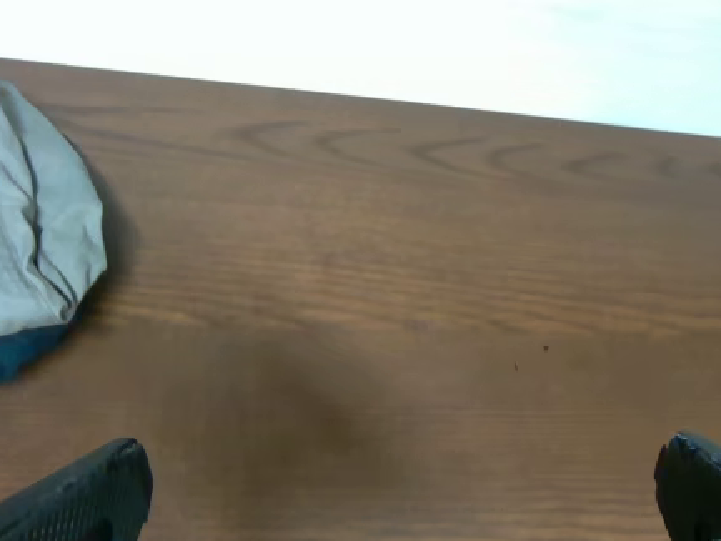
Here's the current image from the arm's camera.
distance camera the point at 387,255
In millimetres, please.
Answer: approx. 518 mm
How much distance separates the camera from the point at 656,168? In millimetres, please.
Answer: approx. 672 mm
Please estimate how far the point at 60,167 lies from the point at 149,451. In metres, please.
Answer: approx. 0.216 m
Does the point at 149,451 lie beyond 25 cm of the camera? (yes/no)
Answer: yes
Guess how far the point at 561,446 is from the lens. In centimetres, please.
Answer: approx. 41.3 cm
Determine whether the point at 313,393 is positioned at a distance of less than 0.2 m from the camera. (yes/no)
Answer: no
